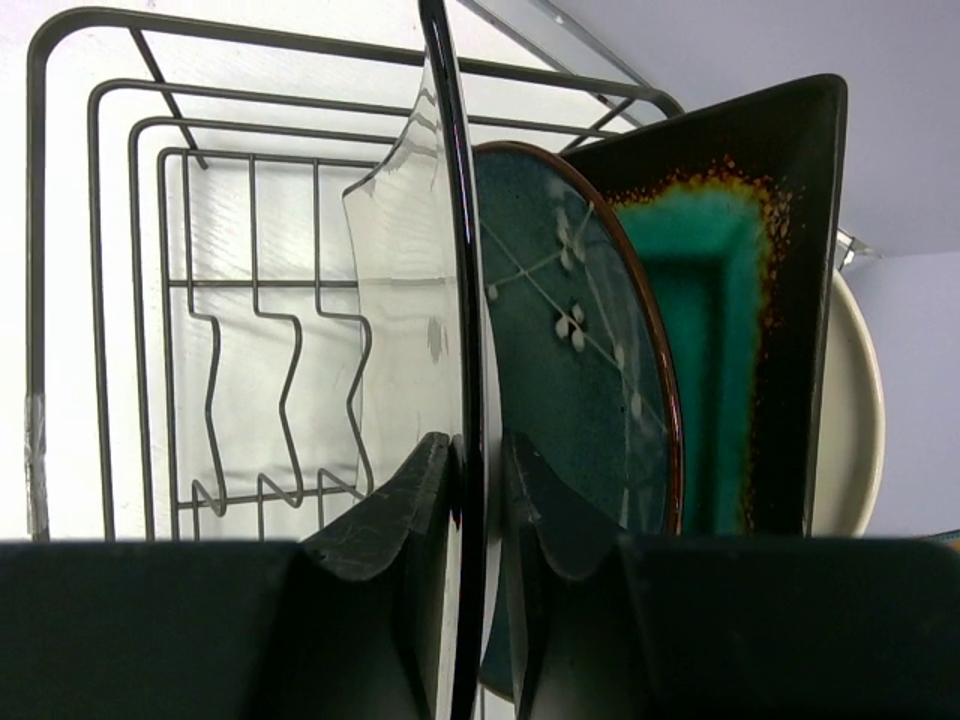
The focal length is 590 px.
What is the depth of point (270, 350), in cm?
31.6
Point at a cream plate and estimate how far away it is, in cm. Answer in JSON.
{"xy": [854, 407], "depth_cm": 19.5}
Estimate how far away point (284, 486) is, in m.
0.324
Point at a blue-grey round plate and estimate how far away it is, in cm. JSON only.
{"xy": [578, 344], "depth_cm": 19.5}
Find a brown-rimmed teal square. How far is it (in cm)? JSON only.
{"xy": [734, 284], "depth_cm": 17.8}
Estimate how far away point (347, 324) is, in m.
0.328
